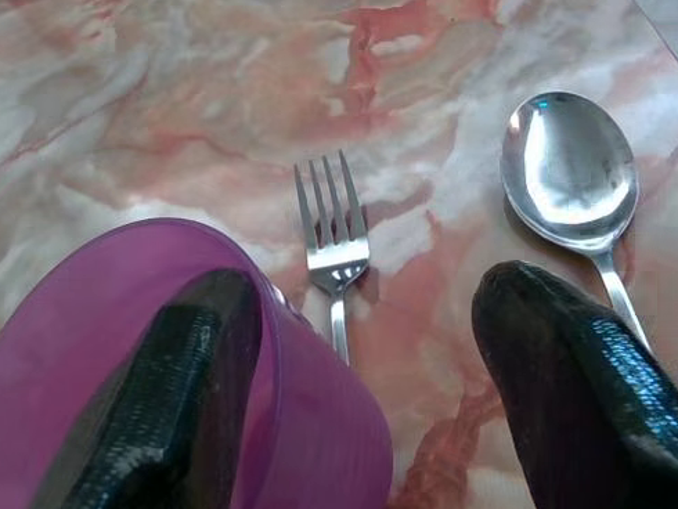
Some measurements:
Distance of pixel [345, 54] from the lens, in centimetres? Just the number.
27.9
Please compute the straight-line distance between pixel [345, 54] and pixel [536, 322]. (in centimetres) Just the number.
22.7
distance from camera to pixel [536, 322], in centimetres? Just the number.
8.2
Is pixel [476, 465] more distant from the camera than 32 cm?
Nope.
